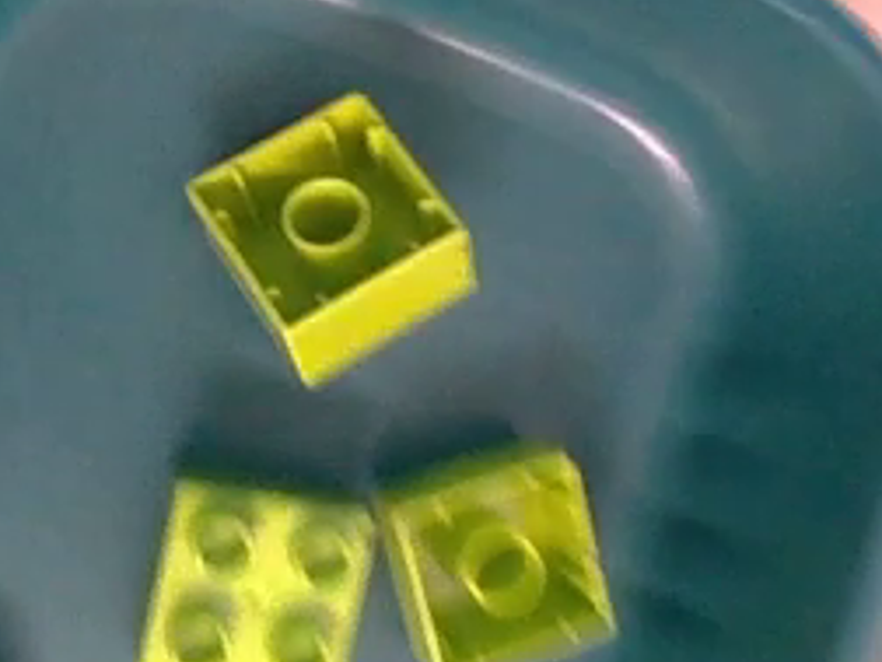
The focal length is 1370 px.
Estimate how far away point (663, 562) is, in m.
0.258
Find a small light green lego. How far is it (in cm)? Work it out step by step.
Pixel: (337, 236)
Edges: (279, 136), (398, 334)
Apparent size = √((398 - 279)² + (334 - 136)²) = 231 px
Real size ≈ 3.6 cm
Distance from the camera = focal length · real size / apparent size = 1370 · 3.6 / 231 = 21.4 cm
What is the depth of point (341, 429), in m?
0.239
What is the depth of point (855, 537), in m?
0.217
